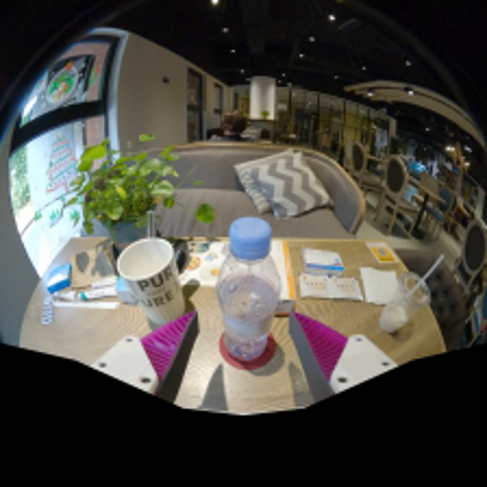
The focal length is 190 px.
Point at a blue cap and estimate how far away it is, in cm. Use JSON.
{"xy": [251, 238], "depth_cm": 13.5}
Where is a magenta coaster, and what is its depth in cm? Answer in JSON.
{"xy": [264, 359], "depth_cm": 25.2}
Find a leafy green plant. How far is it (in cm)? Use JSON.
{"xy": [125, 188], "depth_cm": 31.1}
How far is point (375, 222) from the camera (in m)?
2.151
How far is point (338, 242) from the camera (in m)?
0.515
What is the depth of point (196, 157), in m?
1.235
